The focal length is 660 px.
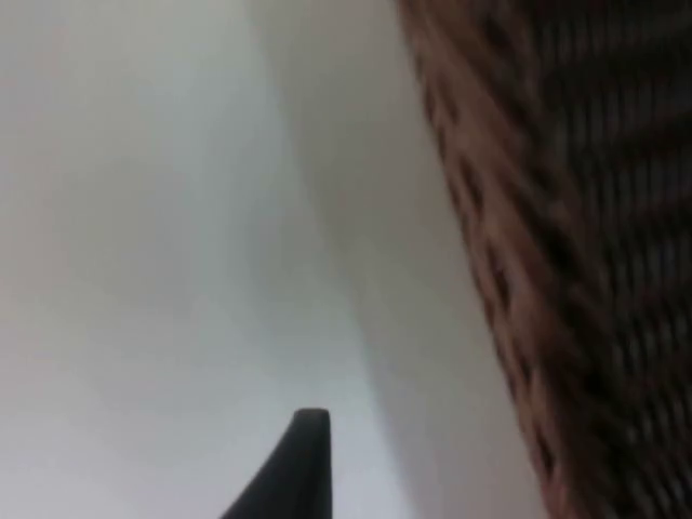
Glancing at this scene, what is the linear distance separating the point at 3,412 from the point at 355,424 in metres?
0.084

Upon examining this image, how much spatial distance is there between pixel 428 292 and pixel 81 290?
0.088 metres

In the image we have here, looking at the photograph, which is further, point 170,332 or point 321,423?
point 170,332

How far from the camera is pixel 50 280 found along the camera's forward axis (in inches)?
5.97

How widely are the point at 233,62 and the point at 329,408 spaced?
0.298 feet

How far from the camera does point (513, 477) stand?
192 millimetres

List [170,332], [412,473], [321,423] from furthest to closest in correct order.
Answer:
[412,473] > [170,332] > [321,423]

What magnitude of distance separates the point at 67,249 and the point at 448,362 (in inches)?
4.01

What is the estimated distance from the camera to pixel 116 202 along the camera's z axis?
156 millimetres

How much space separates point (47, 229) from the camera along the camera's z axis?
5.96 inches

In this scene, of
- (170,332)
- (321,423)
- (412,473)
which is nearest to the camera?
(321,423)

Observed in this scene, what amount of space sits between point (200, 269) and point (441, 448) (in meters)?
0.082

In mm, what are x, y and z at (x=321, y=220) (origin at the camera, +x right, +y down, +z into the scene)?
(-7, -13, 172)

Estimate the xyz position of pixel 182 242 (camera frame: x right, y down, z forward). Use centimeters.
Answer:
(-4.1, -0.7, 16.1)

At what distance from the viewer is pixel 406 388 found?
0.181 meters

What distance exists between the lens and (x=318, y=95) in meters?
0.171

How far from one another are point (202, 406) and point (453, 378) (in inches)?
2.71

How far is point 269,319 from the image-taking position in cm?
16.8

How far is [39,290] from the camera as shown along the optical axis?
5.95 inches

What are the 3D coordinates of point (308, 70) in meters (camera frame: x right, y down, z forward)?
(-0.011, -0.051, 0.170)

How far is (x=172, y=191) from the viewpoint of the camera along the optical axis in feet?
0.524

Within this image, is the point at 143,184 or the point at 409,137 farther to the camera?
the point at 409,137

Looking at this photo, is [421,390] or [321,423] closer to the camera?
[321,423]
